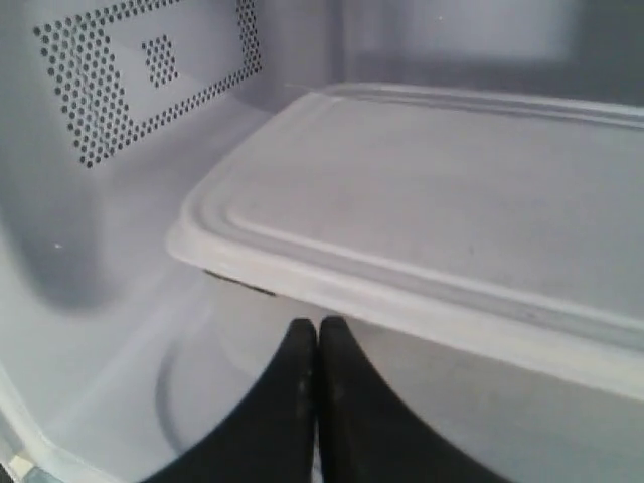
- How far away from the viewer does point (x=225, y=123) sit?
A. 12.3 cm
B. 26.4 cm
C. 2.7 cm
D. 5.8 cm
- B
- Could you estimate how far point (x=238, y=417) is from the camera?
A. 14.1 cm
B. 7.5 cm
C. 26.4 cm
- B
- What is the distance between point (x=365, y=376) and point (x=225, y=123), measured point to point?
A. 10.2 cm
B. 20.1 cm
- B
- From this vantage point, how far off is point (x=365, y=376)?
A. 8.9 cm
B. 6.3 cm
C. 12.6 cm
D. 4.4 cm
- A
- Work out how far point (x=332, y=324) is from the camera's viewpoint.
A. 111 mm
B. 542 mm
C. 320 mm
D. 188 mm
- A
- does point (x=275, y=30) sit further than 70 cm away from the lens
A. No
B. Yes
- A
